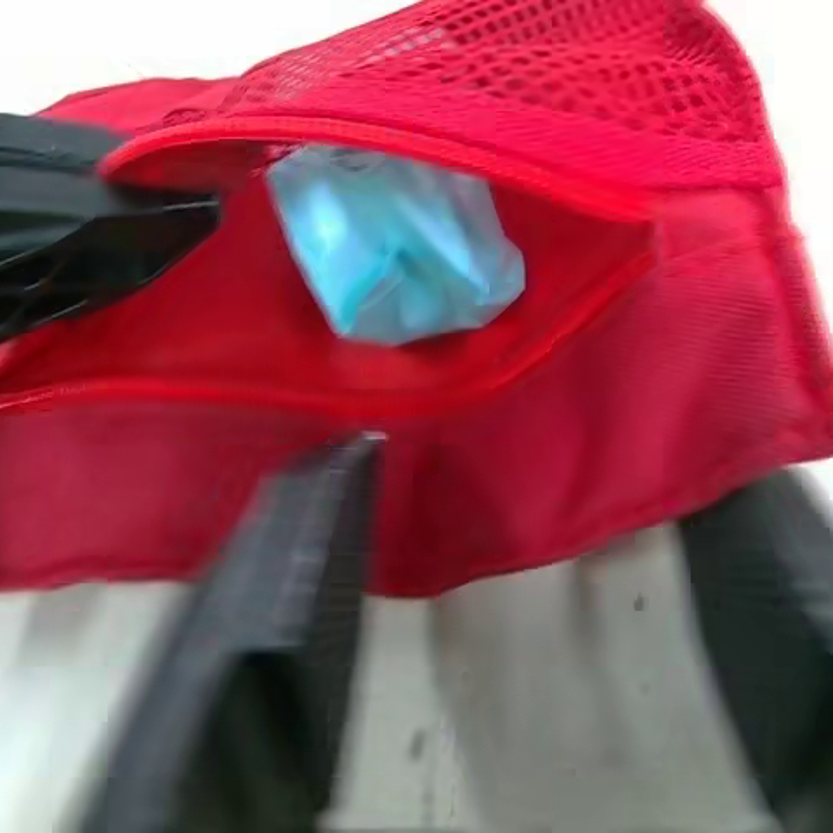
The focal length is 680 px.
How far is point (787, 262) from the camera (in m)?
0.08
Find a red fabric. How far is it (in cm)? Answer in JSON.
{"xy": [658, 372], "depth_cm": 8.5}
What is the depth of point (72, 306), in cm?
11.1
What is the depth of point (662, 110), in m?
0.10
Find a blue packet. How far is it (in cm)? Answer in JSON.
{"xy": [403, 252], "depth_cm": 11.6}
